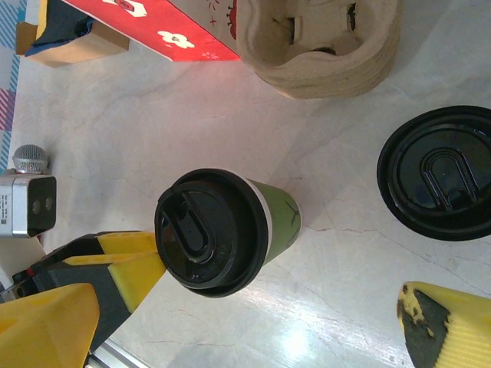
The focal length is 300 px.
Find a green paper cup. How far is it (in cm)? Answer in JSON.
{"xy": [224, 224], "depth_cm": 19.6}
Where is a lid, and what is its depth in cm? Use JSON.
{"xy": [433, 170], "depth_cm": 21.6}
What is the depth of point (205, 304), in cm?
35.1
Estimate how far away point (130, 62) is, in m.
0.431
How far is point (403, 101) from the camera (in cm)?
25.3
